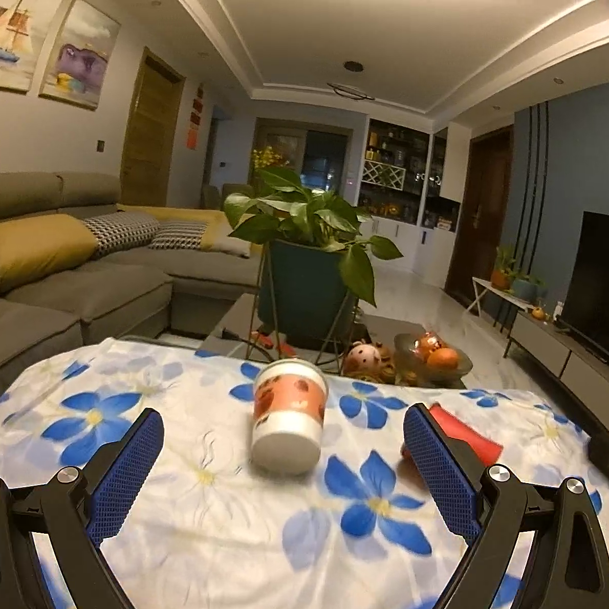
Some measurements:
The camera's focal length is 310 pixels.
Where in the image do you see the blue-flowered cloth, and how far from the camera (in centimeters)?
(206, 533), 16.1 centimetres
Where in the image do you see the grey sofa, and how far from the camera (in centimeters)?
(32, 287), 96.8 centimetres
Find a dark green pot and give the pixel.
(313, 277)
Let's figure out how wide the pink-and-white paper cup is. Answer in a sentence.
Side to side, the width of the pink-and-white paper cup is about 5.6 centimetres.
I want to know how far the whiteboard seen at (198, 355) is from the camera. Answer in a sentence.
I don't see any whiteboard in this image.
